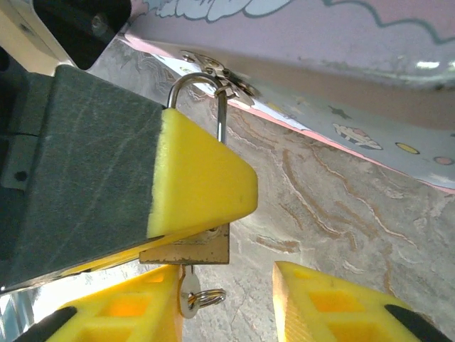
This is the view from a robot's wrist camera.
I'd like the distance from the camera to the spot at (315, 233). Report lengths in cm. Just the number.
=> 13.1
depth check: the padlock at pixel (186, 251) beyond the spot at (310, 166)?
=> no
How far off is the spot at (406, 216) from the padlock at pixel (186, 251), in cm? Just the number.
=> 8.9
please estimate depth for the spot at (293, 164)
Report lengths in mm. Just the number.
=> 147
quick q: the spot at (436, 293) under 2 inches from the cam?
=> no
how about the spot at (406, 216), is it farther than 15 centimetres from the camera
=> no
